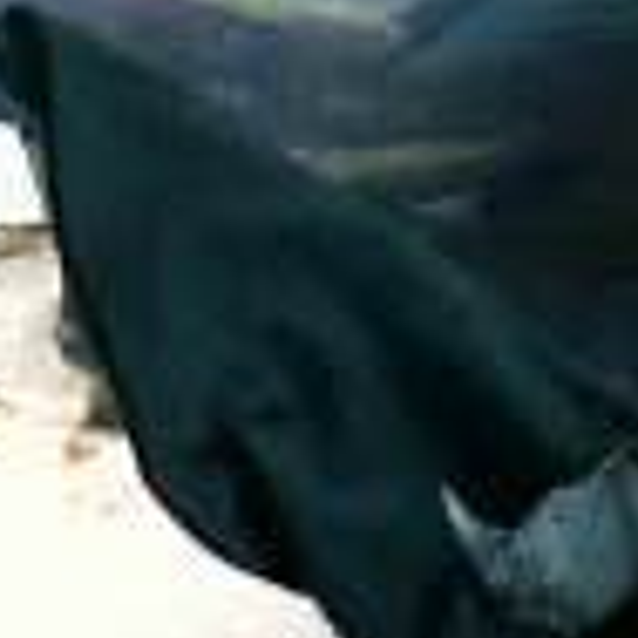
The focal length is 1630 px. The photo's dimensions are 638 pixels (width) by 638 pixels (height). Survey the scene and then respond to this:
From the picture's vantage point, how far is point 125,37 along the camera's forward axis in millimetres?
533

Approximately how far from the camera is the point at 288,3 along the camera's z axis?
0.58m

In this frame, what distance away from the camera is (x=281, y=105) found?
0.57 meters

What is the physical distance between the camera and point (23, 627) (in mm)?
452
